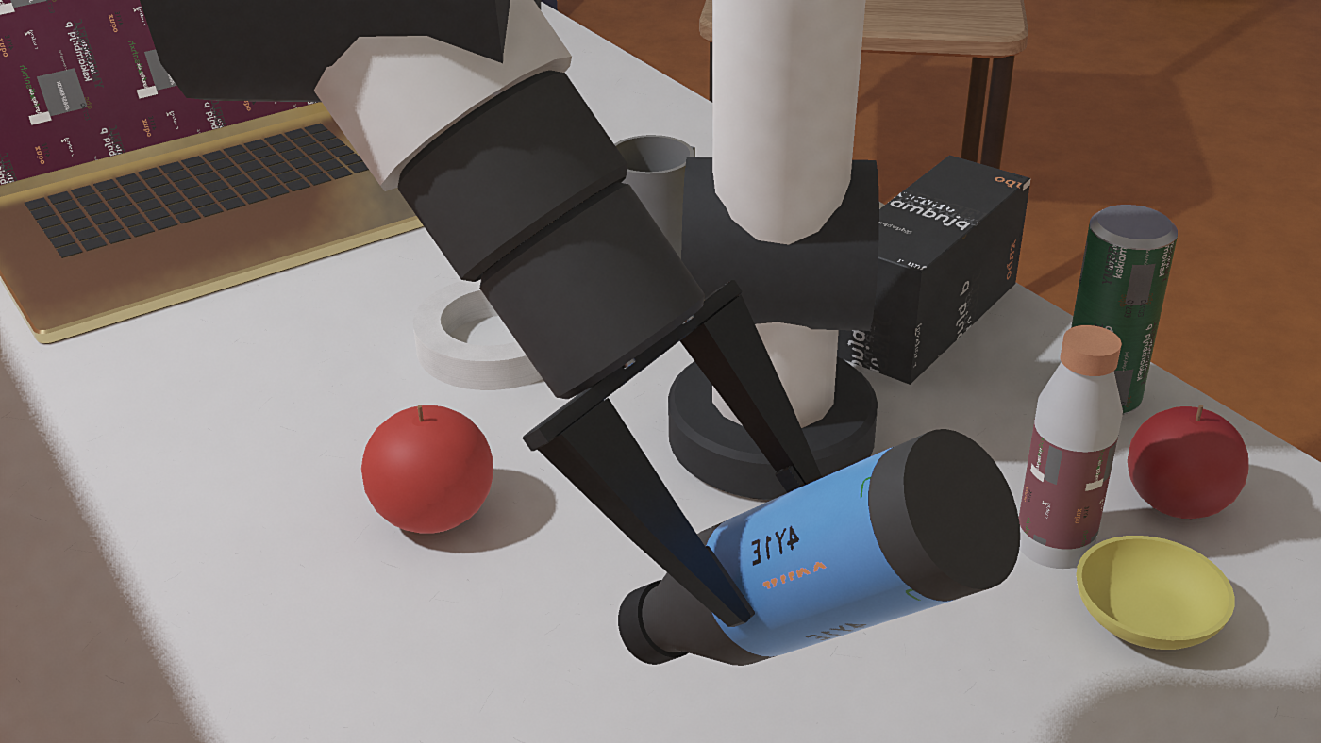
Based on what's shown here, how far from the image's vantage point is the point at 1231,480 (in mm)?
841

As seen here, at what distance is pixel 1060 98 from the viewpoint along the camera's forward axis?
284.8 cm

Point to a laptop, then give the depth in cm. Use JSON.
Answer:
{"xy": [156, 176], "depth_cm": 124.3}

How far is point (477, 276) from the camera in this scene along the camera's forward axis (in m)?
0.479

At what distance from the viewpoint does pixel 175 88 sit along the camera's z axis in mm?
1277

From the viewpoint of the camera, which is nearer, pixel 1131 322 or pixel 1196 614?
pixel 1196 614

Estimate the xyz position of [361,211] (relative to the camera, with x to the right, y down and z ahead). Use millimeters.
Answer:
(-243, -130, 1186)

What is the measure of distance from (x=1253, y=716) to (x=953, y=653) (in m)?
0.153

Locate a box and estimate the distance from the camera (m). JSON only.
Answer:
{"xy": [940, 265], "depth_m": 0.965}

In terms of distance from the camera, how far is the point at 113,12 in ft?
4.075

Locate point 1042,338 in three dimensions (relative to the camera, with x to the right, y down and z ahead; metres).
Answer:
(0.273, -0.023, 1.040)

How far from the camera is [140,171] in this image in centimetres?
125.2

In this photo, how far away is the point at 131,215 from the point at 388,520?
1.571 feet

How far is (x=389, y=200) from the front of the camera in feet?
3.942

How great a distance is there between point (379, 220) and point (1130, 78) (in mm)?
2155

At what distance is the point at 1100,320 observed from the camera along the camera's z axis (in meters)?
0.921

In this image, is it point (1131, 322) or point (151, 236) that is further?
point (151, 236)

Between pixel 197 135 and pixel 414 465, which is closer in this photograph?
pixel 414 465

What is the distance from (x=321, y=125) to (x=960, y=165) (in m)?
0.589
